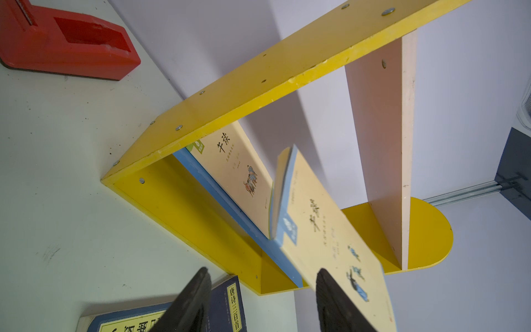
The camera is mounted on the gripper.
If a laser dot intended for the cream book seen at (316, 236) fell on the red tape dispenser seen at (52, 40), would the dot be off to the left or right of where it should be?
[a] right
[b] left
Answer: b
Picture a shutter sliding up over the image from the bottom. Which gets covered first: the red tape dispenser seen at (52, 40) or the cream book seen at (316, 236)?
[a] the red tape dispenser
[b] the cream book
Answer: b
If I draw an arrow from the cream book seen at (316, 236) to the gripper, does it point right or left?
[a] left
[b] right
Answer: a
